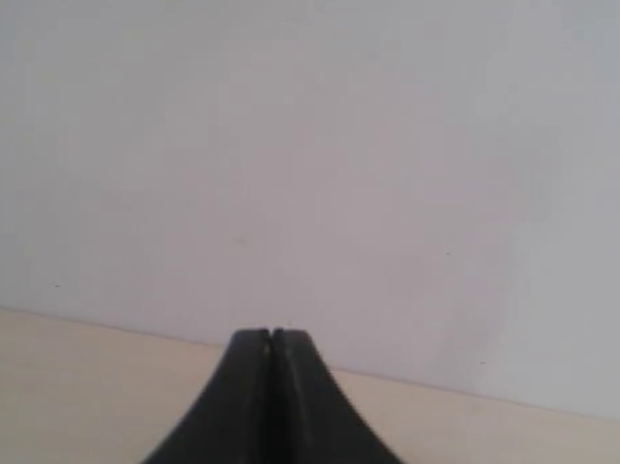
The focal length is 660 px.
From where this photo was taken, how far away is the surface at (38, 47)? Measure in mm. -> 545 mm.
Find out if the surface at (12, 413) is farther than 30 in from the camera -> No.
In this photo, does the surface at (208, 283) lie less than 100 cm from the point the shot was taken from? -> Yes.
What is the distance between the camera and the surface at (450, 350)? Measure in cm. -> 67.5 cm.
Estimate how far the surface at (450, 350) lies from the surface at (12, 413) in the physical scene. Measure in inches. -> 16.0 in.
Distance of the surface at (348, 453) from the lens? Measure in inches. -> 3.1 in.
